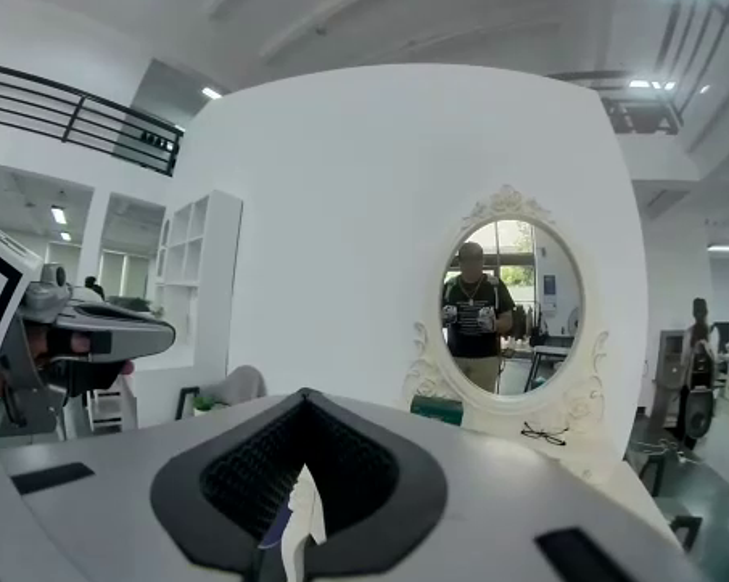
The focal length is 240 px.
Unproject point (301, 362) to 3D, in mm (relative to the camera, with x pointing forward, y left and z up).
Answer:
(1118, 291, -348)

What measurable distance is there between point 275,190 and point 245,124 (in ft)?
2.93

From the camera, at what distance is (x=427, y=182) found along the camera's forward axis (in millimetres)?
892

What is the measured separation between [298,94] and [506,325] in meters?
1.73

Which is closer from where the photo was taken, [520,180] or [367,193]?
[520,180]

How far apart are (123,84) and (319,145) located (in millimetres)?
3757

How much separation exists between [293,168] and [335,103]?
17.27 inches

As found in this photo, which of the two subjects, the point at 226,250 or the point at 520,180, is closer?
the point at 520,180

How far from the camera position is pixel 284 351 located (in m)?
1.17

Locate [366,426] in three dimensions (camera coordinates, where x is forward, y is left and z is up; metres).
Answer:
(0.085, -0.002, -0.050)

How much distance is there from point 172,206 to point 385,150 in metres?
2.49

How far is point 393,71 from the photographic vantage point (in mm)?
975

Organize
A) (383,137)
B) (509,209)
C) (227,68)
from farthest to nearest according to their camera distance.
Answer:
(227,68) → (383,137) → (509,209)

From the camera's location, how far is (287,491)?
0.09m

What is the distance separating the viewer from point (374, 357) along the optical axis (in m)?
0.97

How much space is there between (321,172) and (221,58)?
13.403ft

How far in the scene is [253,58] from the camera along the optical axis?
2811 millimetres

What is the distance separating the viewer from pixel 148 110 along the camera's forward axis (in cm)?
212.5

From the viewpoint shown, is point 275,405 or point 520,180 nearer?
point 275,405

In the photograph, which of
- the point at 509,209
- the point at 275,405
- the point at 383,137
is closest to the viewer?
the point at 275,405

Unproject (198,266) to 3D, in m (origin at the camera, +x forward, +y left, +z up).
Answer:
(1.266, 1.013, 0.144)

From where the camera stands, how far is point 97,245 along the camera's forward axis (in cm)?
161.5

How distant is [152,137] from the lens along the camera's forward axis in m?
2.18
